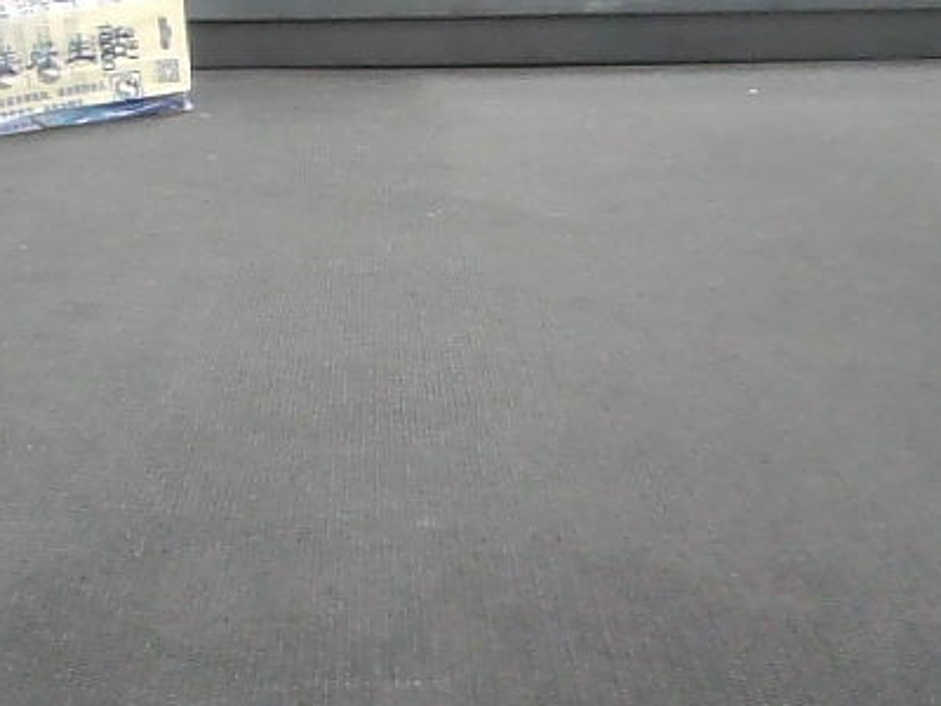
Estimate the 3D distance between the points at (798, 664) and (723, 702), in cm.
2.6
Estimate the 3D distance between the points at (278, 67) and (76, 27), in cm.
23.7
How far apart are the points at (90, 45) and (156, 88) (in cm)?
5.7
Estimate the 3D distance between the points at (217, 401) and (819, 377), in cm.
22.7
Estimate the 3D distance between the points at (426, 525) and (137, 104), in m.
0.58
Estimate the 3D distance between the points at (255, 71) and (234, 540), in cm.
72.2
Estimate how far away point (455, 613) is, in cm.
30.8
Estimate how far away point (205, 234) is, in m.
0.61
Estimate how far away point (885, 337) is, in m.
0.47
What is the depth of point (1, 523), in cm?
34.9
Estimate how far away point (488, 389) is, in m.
0.43
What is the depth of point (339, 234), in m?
0.60
